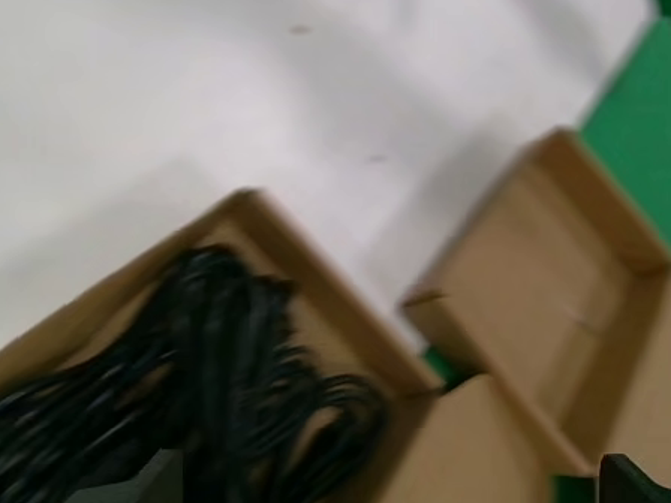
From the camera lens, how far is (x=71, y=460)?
30.3 centimetres

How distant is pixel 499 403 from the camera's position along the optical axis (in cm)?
42.8

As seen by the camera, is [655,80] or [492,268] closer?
[492,268]

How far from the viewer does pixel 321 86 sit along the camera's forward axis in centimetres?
48.5

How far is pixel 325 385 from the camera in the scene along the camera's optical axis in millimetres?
389

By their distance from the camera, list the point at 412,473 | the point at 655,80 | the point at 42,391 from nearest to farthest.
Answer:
the point at 42,391 < the point at 412,473 < the point at 655,80

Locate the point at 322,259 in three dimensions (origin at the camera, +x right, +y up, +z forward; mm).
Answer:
(-8, -5, 381)

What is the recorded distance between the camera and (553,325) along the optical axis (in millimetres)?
532

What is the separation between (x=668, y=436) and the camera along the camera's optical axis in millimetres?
513

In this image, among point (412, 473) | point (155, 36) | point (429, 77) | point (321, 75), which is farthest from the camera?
point (429, 77)

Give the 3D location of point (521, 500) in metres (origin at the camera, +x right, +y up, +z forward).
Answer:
(0.135, -0.180, 0.429)

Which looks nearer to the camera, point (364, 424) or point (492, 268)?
point (364, 424)

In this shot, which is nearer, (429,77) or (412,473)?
(412,473)

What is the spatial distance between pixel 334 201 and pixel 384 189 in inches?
1.92

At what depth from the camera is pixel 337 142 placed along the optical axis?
18.72 inches

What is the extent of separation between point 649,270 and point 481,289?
0.21m

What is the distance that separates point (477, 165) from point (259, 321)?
29.0cm

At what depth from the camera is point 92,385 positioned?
1.058ft

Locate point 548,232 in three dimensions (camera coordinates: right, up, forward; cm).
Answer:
(20.6, 1.8, 55.9)

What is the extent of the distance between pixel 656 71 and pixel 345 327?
58.9 cm

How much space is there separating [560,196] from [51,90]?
0.46m

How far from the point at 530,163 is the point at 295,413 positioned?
35.2 centimetres

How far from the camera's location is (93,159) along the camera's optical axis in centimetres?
38.8
